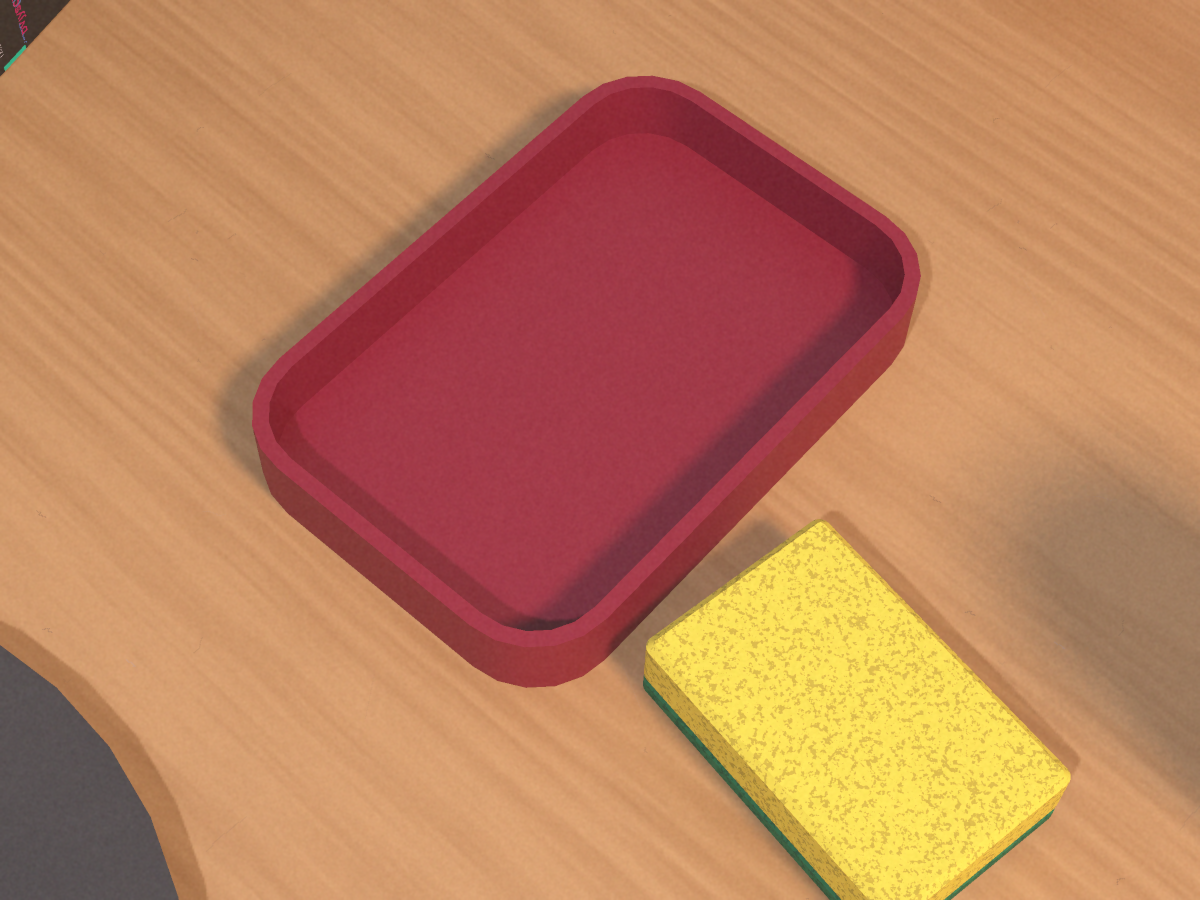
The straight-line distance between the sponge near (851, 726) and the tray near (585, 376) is 13.1 cm.
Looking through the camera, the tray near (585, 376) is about 57.8 cm away.
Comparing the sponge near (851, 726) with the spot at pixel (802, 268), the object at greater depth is the spot at pixel (802, 268).
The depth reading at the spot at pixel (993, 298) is 59.7 cm.
